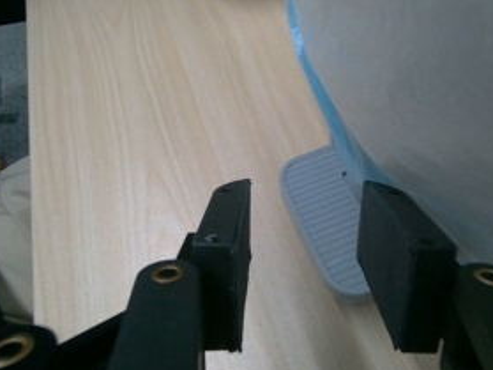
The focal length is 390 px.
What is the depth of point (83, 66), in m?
0.269
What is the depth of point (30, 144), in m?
0.237
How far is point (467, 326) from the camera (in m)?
0.061
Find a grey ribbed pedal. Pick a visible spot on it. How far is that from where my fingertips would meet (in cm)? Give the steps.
Where the fingertips would meet: pixel (298, 204), depth ≈ 11.2 cm
Grey ribbed pedal: pixel (322, 202), depth ≈ 16.2 cm
Ahead = object depth - fingertip depth = 16.2 - 11.2 = 5.0 cm
Right of the fingertips ≈ 1.4 cm
Down from the fingertips ≈ 0.2 cm
Distance = √(ahead² + right² + down²) = √(5.0² + 1.4² + 0.2²) = 5.2 cm
